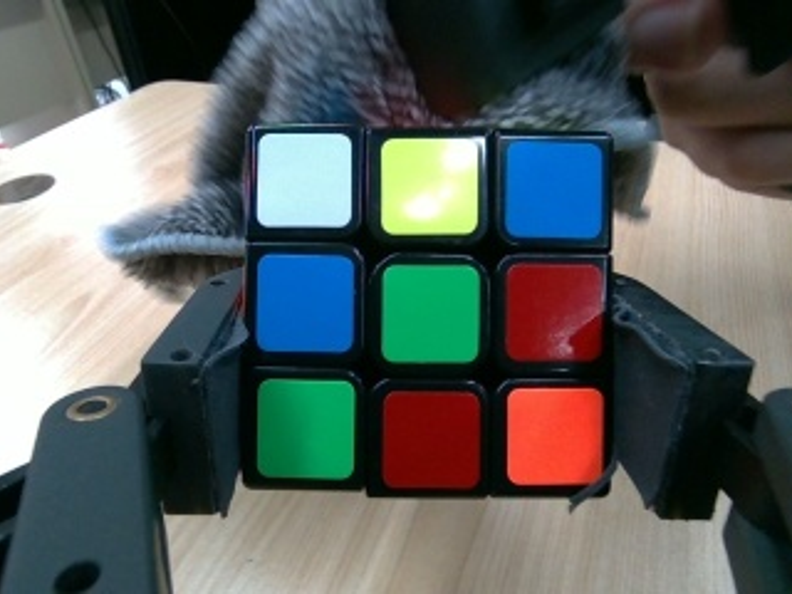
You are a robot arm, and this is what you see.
Prompt: I need the width of the plastic puzzle cube at pixel (x=429, y=365). Give it in mm.
Response: Roughly 60 millimeters.

